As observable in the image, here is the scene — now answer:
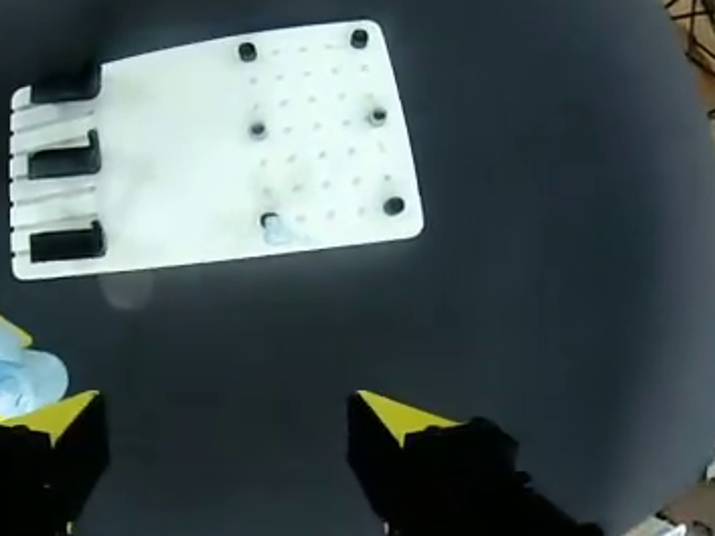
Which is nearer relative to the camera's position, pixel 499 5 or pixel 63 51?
pixel 63 51

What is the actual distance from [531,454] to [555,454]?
0.026 m

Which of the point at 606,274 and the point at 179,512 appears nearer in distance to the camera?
the point at 179,512

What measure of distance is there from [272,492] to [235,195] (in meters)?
0.211

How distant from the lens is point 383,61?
0.908 feet

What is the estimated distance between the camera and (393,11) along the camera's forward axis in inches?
11.13

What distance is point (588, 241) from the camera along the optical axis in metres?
0.303

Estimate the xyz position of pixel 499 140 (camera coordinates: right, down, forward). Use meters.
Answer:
(0.107, -0.089, 0.293)

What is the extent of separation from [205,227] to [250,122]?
3.01 inches

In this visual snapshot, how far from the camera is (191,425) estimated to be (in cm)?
26.7

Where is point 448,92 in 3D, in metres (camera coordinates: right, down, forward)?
(0.071, -0.123, 0.288)

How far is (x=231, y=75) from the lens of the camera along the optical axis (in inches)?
10.39

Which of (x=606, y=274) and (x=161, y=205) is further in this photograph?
(x=606, y=274)

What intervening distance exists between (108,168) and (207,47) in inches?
4.45

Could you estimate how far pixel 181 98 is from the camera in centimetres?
25.9

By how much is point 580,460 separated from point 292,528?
241 millimetres

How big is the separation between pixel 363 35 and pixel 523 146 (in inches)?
5.51

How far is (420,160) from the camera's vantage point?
0.934 feet

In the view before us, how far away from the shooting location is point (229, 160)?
0.264 meters

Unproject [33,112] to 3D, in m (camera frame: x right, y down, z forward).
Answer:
(-0.240, -0.121, 0.242)

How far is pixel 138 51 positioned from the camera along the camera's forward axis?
25.9 centimetres
